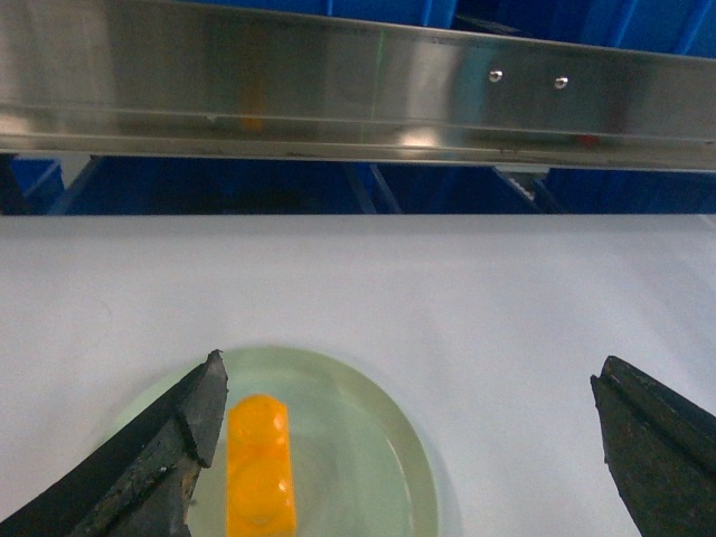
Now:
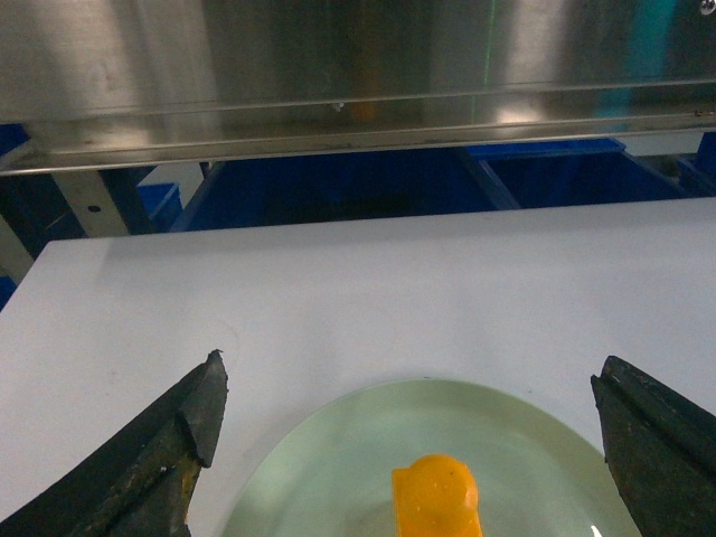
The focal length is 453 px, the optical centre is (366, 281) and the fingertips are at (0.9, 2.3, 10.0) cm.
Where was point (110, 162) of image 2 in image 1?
out of view
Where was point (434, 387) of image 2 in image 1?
[274, 353]
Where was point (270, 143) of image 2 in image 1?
[154, 143]
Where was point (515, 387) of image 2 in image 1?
[344, 355]
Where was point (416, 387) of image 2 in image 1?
[260, 353]
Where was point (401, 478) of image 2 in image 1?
[231, 412]
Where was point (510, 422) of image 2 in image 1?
[332, 379]
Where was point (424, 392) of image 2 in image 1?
[266, 357]
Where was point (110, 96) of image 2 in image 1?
out of view
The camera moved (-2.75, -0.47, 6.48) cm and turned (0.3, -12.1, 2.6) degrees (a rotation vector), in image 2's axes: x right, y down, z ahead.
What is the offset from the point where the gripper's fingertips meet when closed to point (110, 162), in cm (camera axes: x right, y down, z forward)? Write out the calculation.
Same point in image 1: out of view, so can't triangulate
Estimated depth ≈ 27.5 cm
Right of the camera ≈ -15.7 cm
Down from the camera ≈ -7.3 cm
Offset = (right, down, depth) - fingertips = (-15.7, -7.3, 27.5) - (0.9, 2.3, 10.0) = (-16.6, -9.6, 17.5) cm
Is that point where the fingertips would close? no
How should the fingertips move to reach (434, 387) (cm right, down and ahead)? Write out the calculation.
Same point in image 1: (274, 353)
Lens distortion: small
Corrected for the turn = (274, 353) rotated by (-0.3, 12.1, -2.6) degrees = (374, 356)
Shift in x = 374 - 434 = -60 px
Pixels from centre = 374 - 366 = 8 px
Depth = (focal length · move right - pixels from centre · move ahead) / shift = (453 · (-2.75) - 8 · 6.48) / (-60) = (-1245.75 - 51.84) / (-60) = -1297.59 / (-60) = 21.6 cm
Right of the camera = (x - centre x) · depth / focal length = (434 - 366) · 21.6 / 453 = 3.2 cm
Down from the camera = (y - centre y) · depth / focal length = (387 - 281) · 21.6 / 453 = 5.1 cm
Offset = (right, down, depth) - fingertips = (3.2, 5.1, 21.6) - (0.9, 2.3, 10.0) = (2.3, 2.8, 11.6) cm
Is that point where the fingertips would close? no
